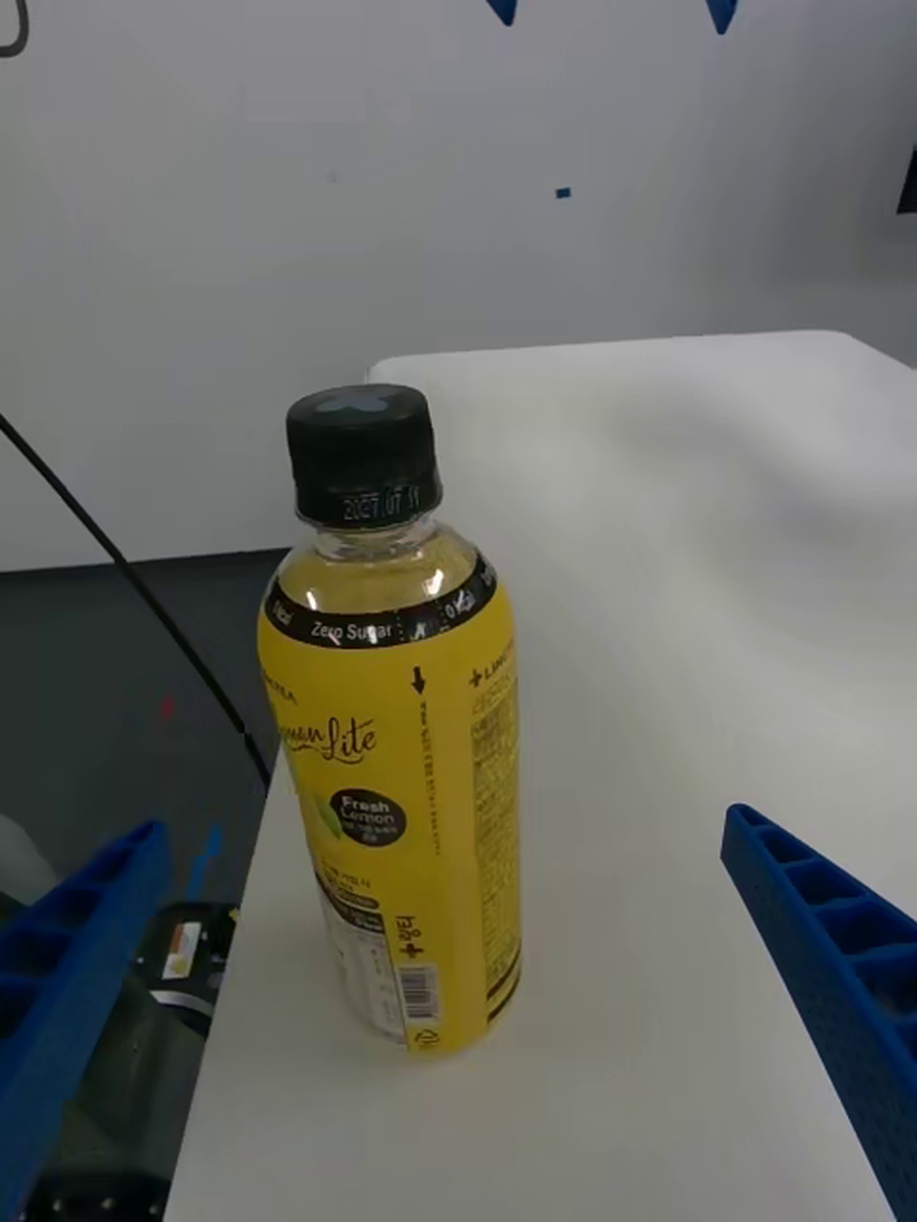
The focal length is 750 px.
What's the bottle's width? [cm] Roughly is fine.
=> Roughly 6 centimeters
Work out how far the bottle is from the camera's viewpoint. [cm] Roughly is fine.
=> Roughly 16 centimeters
